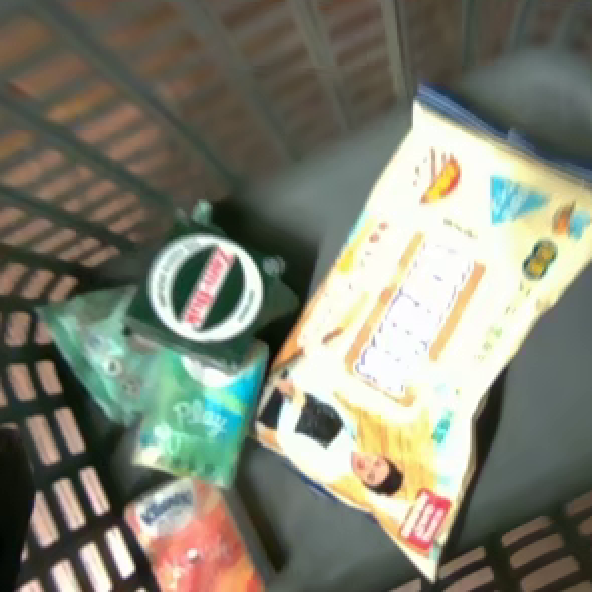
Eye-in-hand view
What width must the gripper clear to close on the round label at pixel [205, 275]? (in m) 0.057 metres
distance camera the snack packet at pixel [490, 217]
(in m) 0.346 metres
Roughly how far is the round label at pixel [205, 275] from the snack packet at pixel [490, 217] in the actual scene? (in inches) 6.0 inches
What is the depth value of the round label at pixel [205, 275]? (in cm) 33.6 centimetres
